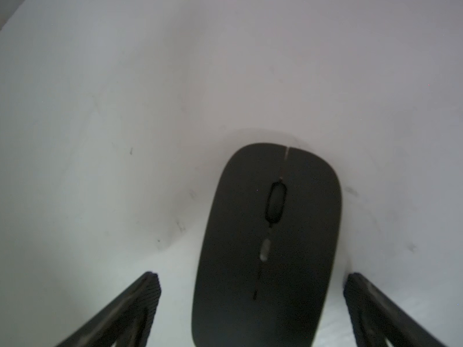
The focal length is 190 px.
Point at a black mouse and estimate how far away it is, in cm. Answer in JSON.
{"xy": [270, 246], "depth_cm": 8.3}
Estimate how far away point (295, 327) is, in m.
0.083
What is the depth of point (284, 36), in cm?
9.7
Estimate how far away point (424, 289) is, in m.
0.090
